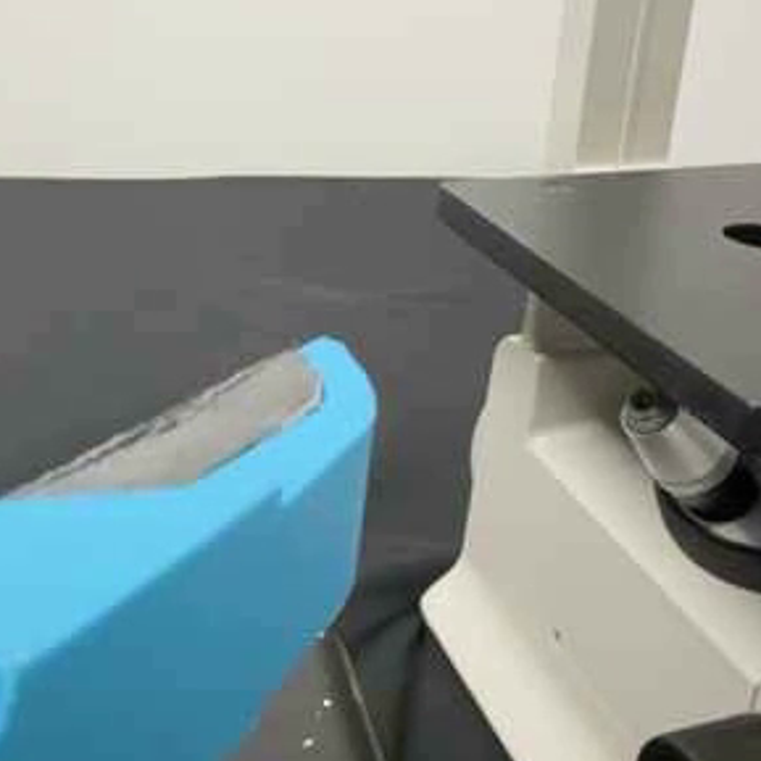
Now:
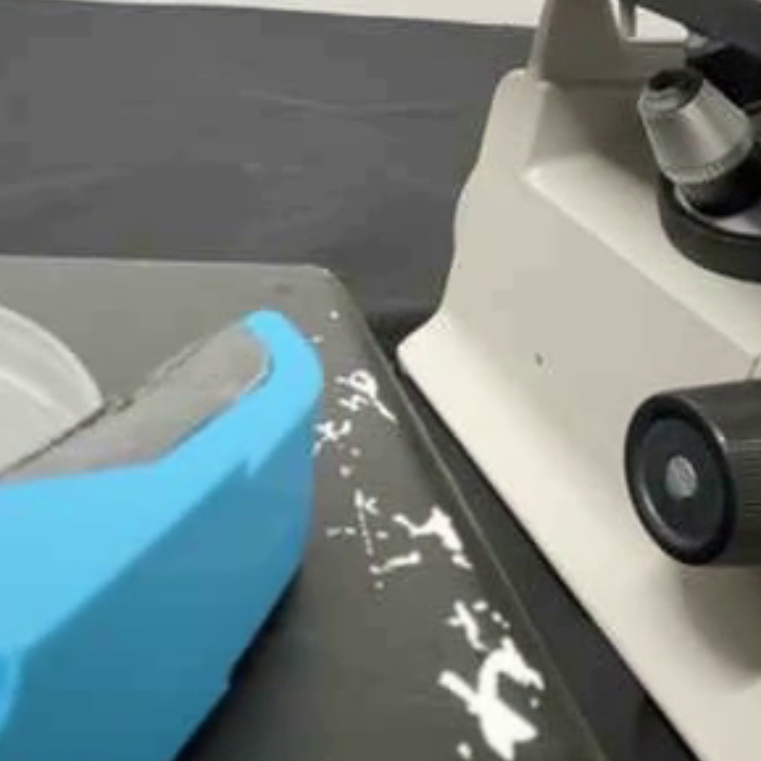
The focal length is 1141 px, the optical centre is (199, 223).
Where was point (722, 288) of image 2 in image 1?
[721, 596]
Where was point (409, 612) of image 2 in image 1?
out of view
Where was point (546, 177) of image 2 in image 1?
[549, 446]
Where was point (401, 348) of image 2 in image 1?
[423, 602]
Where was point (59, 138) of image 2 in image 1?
[84, 354]
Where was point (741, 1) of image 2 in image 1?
[695, 375]
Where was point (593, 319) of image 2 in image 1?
[603, 607]
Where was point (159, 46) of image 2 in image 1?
[181, 234]
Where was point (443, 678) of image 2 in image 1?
out of view
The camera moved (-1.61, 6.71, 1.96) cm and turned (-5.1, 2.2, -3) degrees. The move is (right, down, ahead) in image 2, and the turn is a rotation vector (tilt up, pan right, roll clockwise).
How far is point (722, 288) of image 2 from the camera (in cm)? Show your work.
Match in image 1: (721, 596)
Lens distortion: too large to triangulate
Depth by eye ≈ 33.2 cm
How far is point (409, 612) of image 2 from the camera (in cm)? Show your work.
Match in image 1: out of view, so can't triangulate
Depth by eye ≈ 16.5 cm
